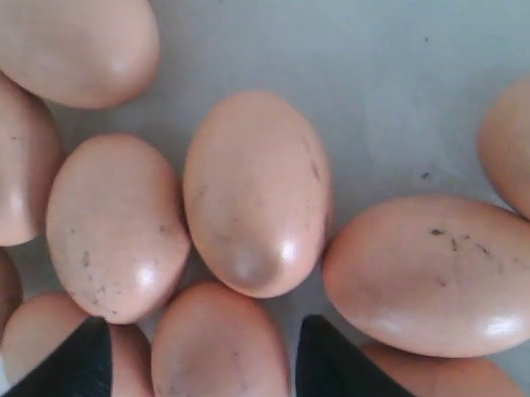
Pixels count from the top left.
Operator: vertical gripper-frame offset to the neighbour egg at column 428, row 271? [centimetres]
Robot: 2.1cm up in the tool frame.
Operator: Which way is the neighbour egg at column 428, row 271 from the fingertips, left or right, and how far? [centimetres]
Robot: My estimate is 5.1cm to the right.
Operator: How far into the scene is the neighbour egg at column 428, row 271, counting from the camera? [centimetres]
Robot: Roughly 11.4cm from the viewpoint.
